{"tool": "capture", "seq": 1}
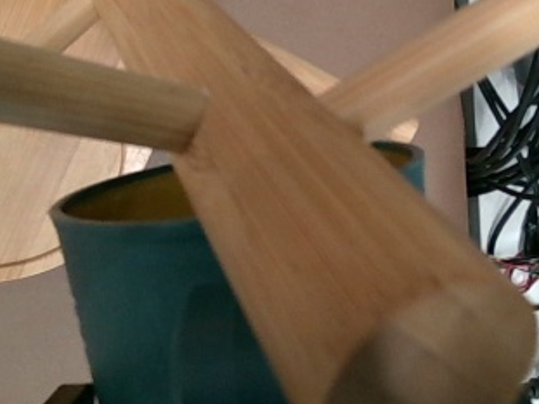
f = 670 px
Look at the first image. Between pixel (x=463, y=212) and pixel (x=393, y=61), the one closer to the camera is pixel (x=393, y=61).
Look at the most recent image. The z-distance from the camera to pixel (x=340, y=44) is 36.7 centimeters.
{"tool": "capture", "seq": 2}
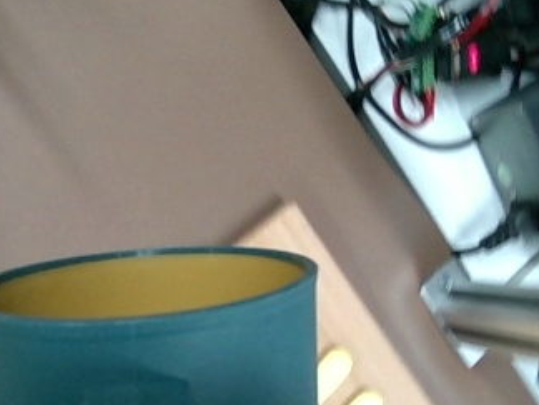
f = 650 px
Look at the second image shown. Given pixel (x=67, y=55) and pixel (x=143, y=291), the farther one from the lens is pixel (x=67, y=55).
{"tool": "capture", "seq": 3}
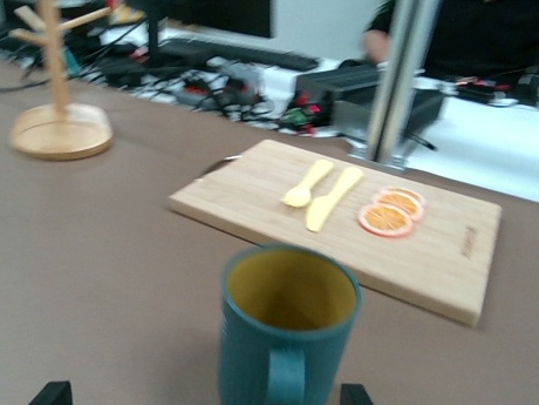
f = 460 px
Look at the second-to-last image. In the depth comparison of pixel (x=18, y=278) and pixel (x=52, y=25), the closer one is pixel (x=18, y=278).
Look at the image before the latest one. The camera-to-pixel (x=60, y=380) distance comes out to 10.4 centimeters.
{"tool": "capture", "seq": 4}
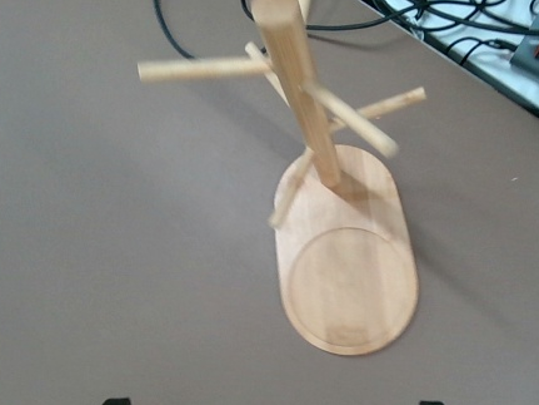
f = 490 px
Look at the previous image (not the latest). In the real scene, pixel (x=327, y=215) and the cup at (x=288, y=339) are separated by 28.8 centimeters, point to point.
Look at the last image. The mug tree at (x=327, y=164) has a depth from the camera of 44.4 centimeters.
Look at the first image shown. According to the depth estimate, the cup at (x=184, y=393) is 10.6 centimeters from the camera.
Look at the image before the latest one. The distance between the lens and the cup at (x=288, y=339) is 22.9 centimeters.
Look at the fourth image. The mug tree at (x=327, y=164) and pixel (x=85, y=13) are 40.1 centimeters apart.
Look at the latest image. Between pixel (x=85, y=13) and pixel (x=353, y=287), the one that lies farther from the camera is pixel (x=85, y=13).
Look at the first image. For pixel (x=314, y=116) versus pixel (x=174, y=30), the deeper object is pixel (x=174, y=30).
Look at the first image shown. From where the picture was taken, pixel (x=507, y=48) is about 8.4 centimeters away.
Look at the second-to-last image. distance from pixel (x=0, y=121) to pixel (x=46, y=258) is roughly 40.5 centimeters
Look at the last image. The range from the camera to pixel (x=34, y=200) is 59.4 centimeters.
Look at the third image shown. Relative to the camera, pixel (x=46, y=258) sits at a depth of 40.8 centimeters.
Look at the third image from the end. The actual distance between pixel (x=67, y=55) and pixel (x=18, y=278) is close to 29.4 centimeters.
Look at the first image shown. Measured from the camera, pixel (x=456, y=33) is 8.4 centimeters away.
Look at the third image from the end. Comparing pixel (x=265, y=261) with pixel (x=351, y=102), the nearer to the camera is pixel (x=265, y=261).
